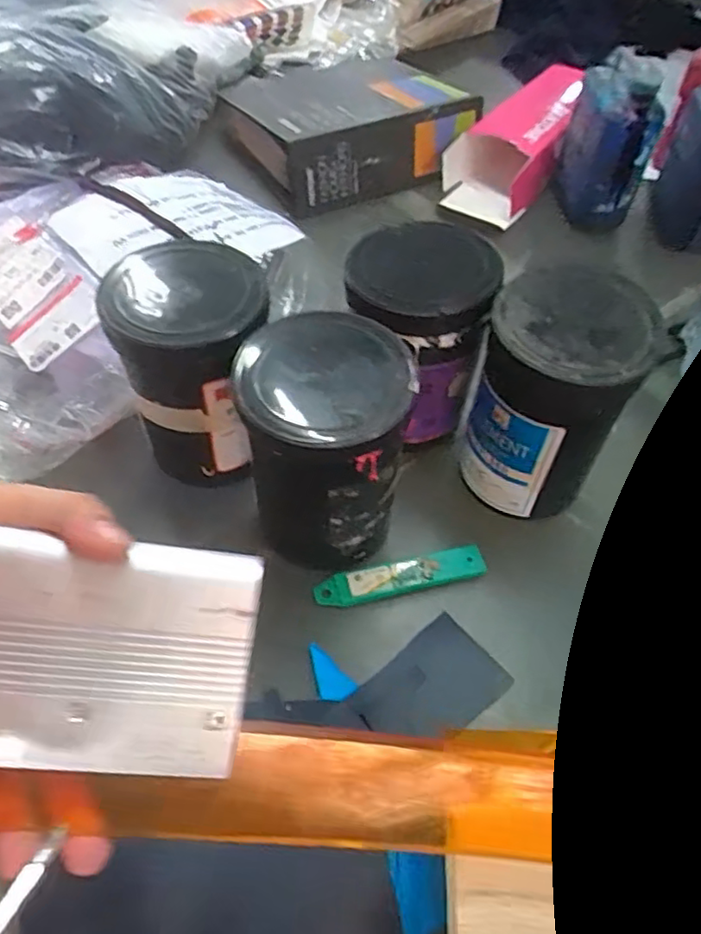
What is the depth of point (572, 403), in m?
0.430
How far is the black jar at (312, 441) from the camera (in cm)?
45.4
